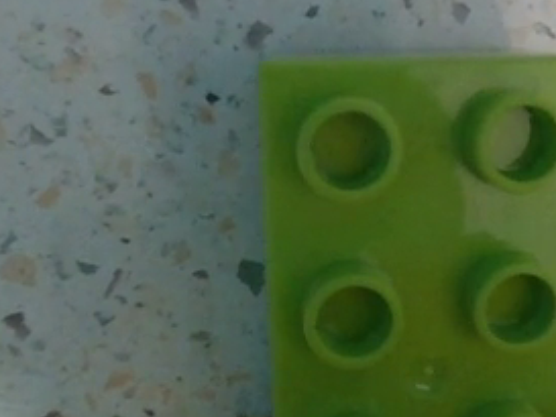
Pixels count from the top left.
Of the lime-green brick located at (424, 316) and pixel (233, 332), the camera is farther from pixel (233, 332).
The estimated distance from the lime-green brick located at (424, 316) to pixel (355, 200) is 1.4 centimetres.
Seen from the camera, of pixel (100, 328) and pixel (308, 125) the further one is pixel (100, 328).
The Euclidean distance from pixel (5, 121) to pixel (469, 194) measures 5.4 centimetres.
In this image, the depth of pixel (469, 194) is roughly 7.1 centimetres.
As the crow flies, pixel (308, 125) to pixel (233, 332) is 4.1 centimetres.
The estimated depth of pixel (5, 121) from the camera is 9.4 centimetres.
The straight-line distance between pixel (100, 328) and pixel (263, 326) is 1.9 centimetres.
